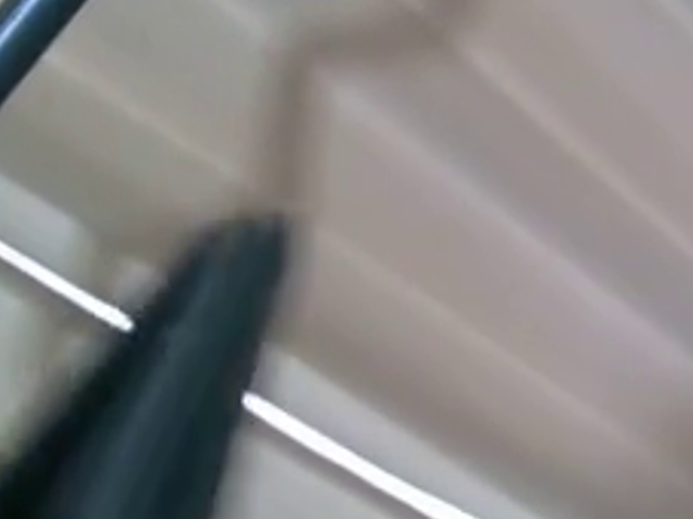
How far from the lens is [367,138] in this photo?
636mm

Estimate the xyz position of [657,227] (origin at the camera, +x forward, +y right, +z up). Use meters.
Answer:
(0.763, 0.248, 0.027)

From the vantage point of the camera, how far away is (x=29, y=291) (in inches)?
22.92

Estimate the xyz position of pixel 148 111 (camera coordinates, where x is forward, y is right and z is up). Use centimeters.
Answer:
(61.6, -11.1, 8.7)

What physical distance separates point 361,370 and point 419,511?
0.393ft

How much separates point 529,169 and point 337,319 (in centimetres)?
17.0

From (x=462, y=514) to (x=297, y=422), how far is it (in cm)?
15.4

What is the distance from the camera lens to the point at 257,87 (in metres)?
0.615

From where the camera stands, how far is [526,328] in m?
0.727

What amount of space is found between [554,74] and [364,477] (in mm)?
310

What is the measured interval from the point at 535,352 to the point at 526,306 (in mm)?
45

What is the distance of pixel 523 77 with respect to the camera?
2.263 ft

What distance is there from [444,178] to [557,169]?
107 millimetres

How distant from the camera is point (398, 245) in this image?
68.6cm

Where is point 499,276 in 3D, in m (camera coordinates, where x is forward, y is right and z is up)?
(0.697, 0.109, -0.011)

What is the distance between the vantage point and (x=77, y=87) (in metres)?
0.599

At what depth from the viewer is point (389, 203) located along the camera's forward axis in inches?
26.17

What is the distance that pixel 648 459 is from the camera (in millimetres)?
809
